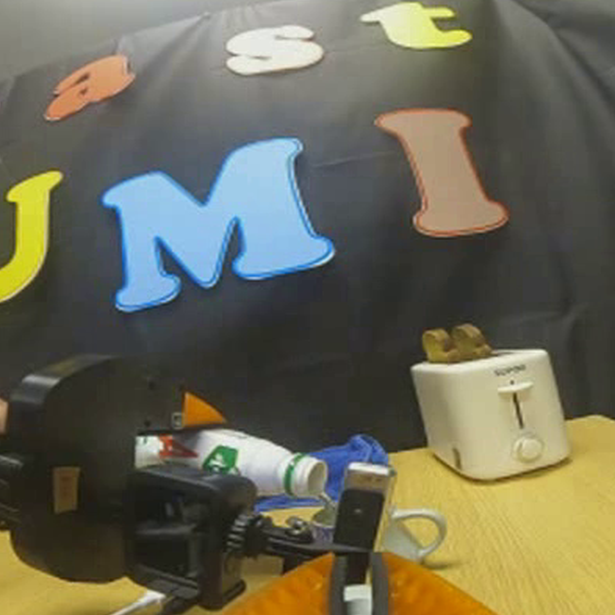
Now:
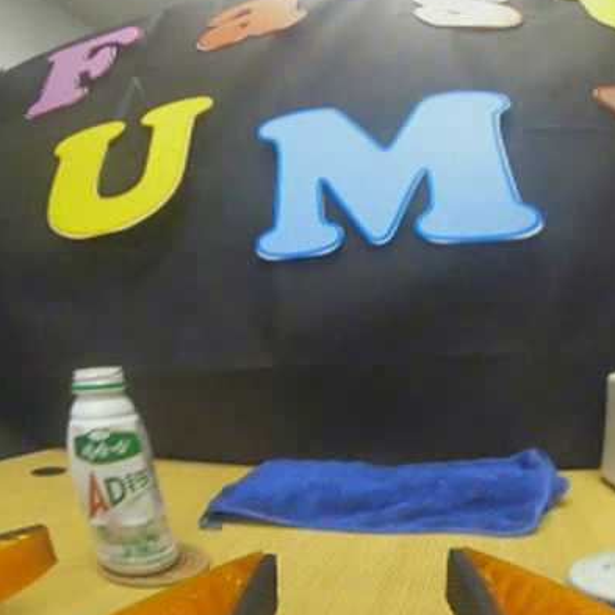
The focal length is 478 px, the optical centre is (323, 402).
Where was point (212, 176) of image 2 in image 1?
[71, 242]
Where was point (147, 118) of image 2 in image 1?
[11, 194]
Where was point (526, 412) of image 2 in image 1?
[354, 406]
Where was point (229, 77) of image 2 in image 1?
[73, 147]
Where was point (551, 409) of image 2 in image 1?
[374, 401]
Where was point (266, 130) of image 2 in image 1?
[108, 198]
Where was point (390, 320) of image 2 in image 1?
[222, 347]
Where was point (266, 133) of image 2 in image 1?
[108, 201]
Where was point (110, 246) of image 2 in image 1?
[0, 313]
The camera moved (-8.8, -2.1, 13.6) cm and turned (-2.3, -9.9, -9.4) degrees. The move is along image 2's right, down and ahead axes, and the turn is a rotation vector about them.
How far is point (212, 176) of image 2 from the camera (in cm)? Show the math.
Match in image 1: (71, 242)
Lens distortion: too large to triangulate
Estimated depth ≈ 56.0 cm
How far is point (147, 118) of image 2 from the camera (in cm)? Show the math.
Match in image 1: (11, 194)
Lens distortion: too large to triangulate
Estimated depth ≈ 56.5 cm
